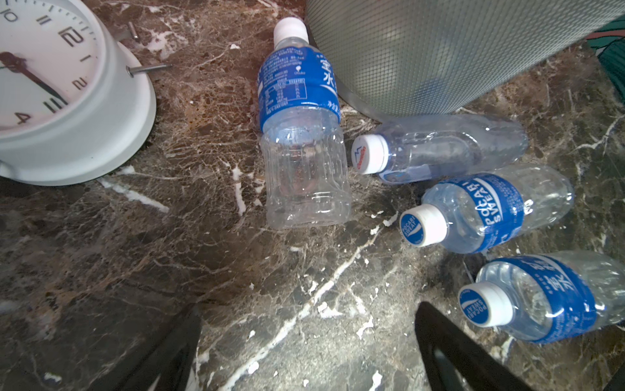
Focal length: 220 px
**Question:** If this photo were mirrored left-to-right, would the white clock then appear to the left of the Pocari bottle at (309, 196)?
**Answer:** no

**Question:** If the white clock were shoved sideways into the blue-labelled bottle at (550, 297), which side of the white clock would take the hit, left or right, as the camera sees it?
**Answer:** right

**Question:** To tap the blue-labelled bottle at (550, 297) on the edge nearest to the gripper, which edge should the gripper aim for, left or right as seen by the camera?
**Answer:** left

